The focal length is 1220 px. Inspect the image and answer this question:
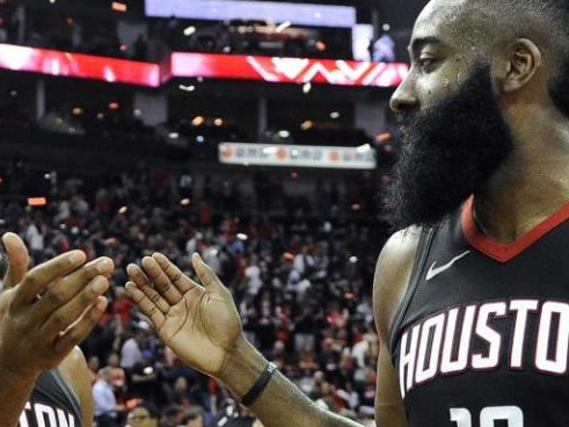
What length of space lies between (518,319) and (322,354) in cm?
1827

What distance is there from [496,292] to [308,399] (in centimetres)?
66

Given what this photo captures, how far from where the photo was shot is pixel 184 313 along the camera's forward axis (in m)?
2.73

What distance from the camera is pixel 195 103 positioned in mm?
40444

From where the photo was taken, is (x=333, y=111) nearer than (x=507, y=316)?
No

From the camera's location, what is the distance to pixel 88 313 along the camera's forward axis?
2.04 metres

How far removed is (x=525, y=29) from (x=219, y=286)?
90 centimetres

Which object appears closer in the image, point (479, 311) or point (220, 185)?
point (479, 311)

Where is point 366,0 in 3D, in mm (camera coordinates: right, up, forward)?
(2827, 7287, 42194)

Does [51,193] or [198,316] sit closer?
[198,316]

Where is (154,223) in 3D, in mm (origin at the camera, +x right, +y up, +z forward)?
(-2823, -217, 26743)

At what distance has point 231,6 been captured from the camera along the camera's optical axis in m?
39.9

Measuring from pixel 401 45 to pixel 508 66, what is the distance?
38289mm

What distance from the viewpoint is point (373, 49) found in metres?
38.8

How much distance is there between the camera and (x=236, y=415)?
31.2 ft

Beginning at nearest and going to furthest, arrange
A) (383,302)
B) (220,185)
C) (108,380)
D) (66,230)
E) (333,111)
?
(383,302)
(108,380)
(66,230)
(220,185)
(333,111)

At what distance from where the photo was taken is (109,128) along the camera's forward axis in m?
35.7

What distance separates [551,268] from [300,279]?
72.5 feet

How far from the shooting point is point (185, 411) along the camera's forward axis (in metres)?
12.5

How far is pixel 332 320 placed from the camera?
72.0ft

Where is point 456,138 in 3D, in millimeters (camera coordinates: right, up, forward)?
(331, 144, 2361)

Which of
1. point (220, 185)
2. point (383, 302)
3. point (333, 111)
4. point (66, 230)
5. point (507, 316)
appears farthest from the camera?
point (333, 111)

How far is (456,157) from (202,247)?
74.5 ft
